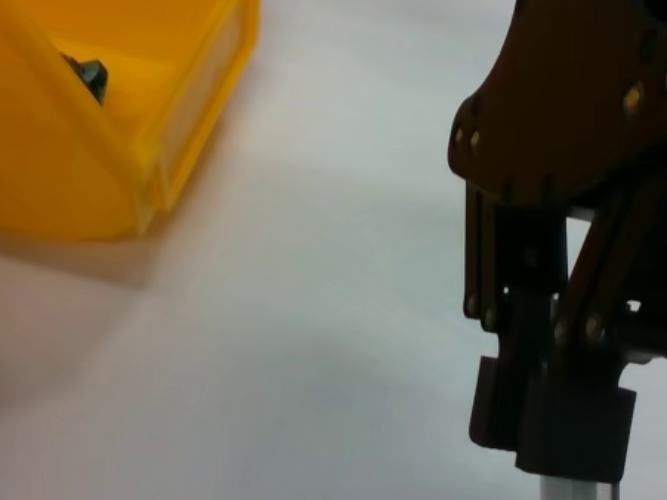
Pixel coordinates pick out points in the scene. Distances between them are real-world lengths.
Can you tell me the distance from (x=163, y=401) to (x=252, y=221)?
88mm

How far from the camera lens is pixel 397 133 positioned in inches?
15.67

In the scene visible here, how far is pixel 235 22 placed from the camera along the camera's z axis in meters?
0.360

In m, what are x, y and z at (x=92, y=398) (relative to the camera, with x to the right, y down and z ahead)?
(-0.079, 0.049, 0.296)

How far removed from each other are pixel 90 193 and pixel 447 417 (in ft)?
0.464

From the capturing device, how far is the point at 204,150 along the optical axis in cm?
38.2

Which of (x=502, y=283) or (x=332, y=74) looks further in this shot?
(x=332, y=74)

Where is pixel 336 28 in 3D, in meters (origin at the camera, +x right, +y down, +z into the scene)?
(0.002, -0.109, 0.448)

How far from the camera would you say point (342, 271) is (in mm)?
342

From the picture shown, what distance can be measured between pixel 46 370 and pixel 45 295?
0.108ft

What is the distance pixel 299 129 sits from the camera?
395 millimetres

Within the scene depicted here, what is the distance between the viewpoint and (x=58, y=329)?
1.031 feet

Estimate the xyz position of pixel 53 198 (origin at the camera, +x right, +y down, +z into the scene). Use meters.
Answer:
(-0.096, -0.017, 0.313)

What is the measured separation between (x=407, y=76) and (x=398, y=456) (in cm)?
20.2

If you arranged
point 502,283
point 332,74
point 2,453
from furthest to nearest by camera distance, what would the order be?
point 332,74, point 2,453, point 502,283

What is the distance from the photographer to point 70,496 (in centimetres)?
27.3

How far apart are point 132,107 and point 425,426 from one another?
0.192 m

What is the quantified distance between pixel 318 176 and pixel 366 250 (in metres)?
0.044

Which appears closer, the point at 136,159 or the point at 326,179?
the point at 136,159

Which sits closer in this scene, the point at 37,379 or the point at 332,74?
the point at 37,379

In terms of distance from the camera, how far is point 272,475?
28.3 cm

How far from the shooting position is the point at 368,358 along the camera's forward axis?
31.6 centimetres

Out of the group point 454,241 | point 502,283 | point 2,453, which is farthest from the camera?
point 454,241
